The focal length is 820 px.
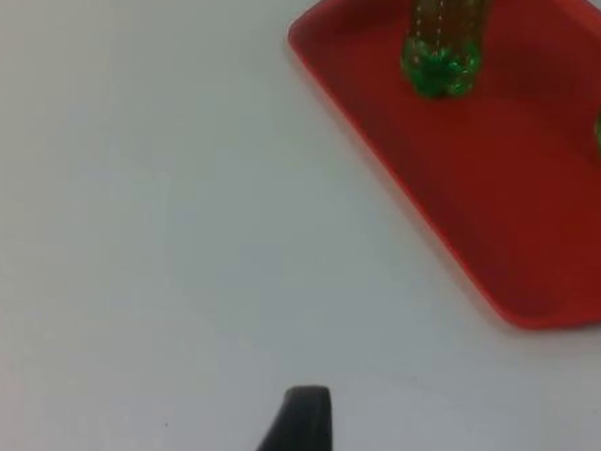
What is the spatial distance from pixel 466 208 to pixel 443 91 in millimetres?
118

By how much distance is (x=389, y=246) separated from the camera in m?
0.532

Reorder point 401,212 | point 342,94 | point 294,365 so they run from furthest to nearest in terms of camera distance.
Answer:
1. point 342,94
2. point 401,212
3. point 294,365

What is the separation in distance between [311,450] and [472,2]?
0.520 metres

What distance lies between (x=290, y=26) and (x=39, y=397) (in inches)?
14.05

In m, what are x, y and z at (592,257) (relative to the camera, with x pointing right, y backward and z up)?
(0.187, -0.522, -0.020)

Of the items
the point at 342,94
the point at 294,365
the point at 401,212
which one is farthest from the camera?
the point at 342,94

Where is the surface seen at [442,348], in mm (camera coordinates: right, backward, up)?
(83, -478, -72)

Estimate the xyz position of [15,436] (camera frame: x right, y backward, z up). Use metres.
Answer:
(-0.150, -0.445, -0.111)

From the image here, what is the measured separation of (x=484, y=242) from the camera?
0.529 meters

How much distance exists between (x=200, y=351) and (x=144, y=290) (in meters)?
0.059

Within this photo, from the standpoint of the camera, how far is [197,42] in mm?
685

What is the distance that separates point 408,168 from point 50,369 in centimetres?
26.8

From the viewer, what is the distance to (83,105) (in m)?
0.630

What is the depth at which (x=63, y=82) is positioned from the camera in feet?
2.130

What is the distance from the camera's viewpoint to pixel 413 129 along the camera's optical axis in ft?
1.986

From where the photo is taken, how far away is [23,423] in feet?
1.475

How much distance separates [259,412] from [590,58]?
0.409m

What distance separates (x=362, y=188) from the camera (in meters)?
0.567

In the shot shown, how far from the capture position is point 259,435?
0.443 metres

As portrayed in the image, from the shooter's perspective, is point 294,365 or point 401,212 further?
point 401,212

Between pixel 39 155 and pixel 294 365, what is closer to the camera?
pixel 294 365

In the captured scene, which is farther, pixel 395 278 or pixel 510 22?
pixel 510 22
